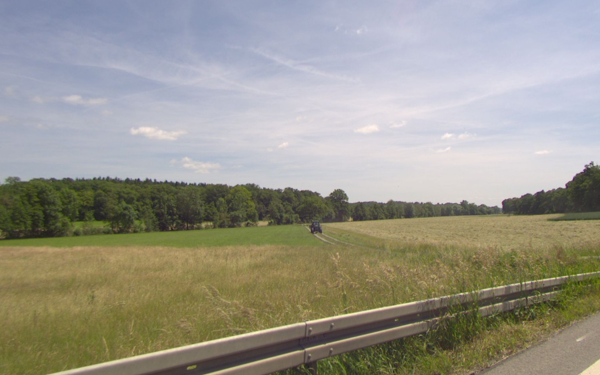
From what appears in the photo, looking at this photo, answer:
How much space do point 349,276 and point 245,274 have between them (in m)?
6.23

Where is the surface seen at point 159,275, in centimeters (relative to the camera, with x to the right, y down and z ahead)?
(-814, 495, 2397)

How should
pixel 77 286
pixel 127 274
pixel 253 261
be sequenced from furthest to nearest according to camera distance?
pixel 253 261 → pixel 127 274 → pixel 77 286

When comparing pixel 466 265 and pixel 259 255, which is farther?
pixel 259 255

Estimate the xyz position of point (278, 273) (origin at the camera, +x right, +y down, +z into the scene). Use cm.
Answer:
(-113, 453, 2208)

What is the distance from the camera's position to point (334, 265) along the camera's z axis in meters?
26.4

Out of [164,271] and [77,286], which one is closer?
[77,286]

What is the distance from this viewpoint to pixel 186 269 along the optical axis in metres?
25.7

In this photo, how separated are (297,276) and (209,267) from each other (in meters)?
6.91

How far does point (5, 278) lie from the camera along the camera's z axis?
26.4 metres

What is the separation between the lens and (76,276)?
86.9ft

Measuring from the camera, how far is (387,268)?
75.5 feet

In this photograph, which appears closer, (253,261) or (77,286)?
(77,286)

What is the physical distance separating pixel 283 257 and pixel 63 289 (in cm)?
1360

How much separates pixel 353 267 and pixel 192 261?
1377 cm

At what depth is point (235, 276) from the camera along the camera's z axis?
23.7 m

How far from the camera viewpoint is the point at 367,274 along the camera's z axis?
22.2m

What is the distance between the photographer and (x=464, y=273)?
709 inches

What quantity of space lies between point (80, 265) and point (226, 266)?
11.0 m

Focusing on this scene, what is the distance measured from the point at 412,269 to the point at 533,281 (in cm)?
1066

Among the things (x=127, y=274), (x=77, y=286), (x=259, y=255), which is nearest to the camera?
(x=77, y=286)

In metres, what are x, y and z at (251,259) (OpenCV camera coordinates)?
(-3.40, 4.93, 29.00)

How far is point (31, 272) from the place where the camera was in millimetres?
28485
